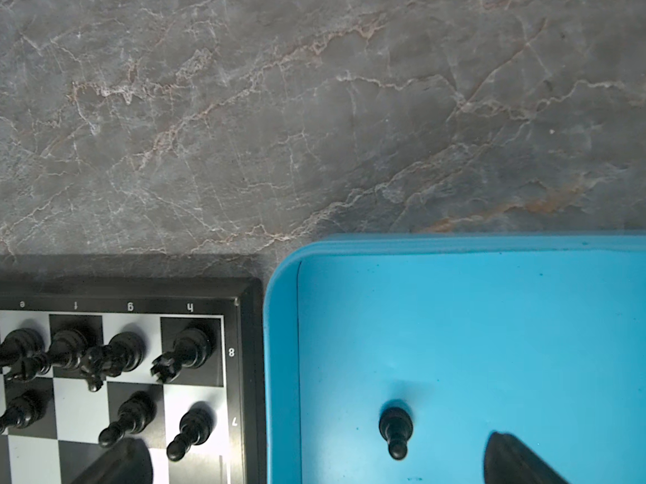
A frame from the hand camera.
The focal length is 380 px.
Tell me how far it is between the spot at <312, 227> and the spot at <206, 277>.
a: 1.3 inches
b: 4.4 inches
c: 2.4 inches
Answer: c: 2.4 inches
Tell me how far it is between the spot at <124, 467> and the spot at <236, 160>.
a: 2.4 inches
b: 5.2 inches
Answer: b: 5.2 inches
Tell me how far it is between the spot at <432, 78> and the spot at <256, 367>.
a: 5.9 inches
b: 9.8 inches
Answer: a: 5.9 inches
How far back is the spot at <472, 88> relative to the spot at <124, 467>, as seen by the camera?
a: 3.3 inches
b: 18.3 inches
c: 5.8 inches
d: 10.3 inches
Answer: a: 3.3 inches
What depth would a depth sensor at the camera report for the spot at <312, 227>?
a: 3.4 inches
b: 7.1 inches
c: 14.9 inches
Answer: b: 7.1 inches
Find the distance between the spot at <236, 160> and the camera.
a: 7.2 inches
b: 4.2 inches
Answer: a: 7.2 inches
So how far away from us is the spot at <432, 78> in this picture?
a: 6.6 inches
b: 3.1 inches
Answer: a: 6.6 inches
